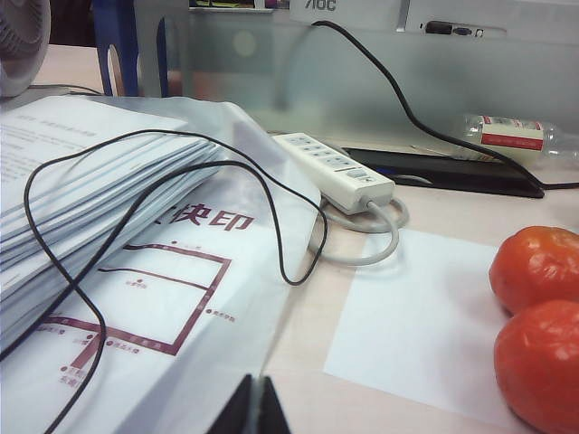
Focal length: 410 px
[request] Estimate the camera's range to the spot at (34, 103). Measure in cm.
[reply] Approx. 47.8 cm.
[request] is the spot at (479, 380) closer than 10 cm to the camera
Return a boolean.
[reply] False
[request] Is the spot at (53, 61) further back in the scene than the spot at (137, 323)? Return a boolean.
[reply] True
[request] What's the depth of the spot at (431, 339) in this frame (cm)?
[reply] Approx. 30.8 cm.
